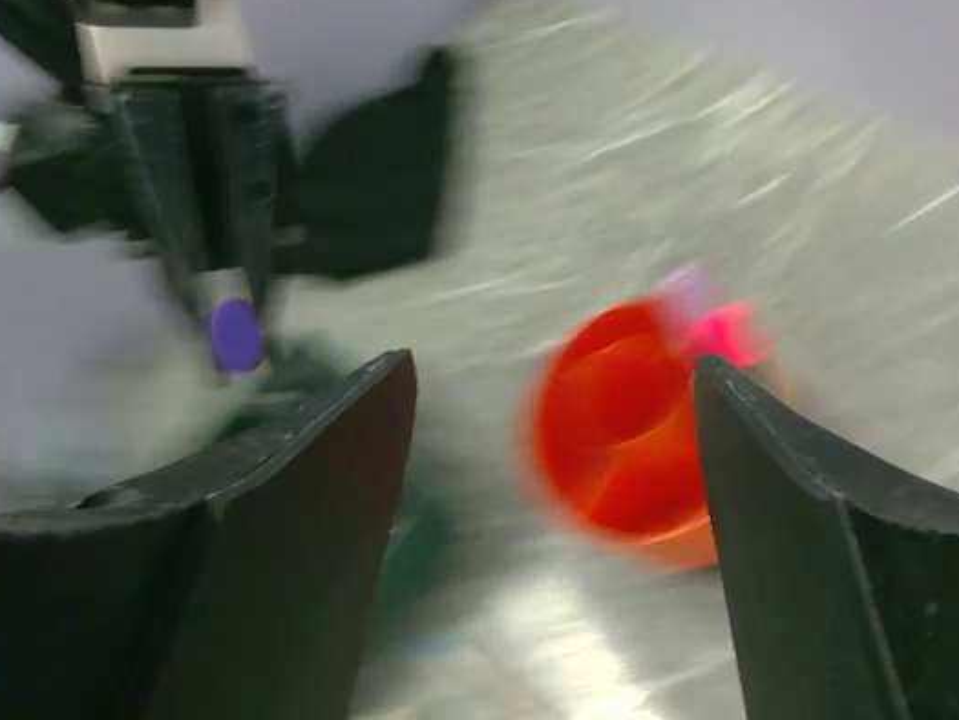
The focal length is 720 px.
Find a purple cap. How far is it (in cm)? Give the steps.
Location: (236, 335)
Edges: (230, 301), (241, 371)
Span in the image = sqrt((241 - 230)**2 + (371 - 301)**2) = 71 px
True span ~ 2.8 cm
Distance = focal length * true span / span in the image = 720 * 2.8 / 71 = 28.4 cm
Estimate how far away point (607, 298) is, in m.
0.589
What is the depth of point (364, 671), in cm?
52.7
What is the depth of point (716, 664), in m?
0.414
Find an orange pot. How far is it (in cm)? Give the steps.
Location: (612, 426)
Edges: (598, 316), (628, 546)
Span in the image = sqrt((628 - 598)**2 + (546 - 316)**2) = 232 px
True span ~ 13.8 cm
Distance = focal length * true span / span in the image = 720 * 13.8 / 232 = 42.8 cm
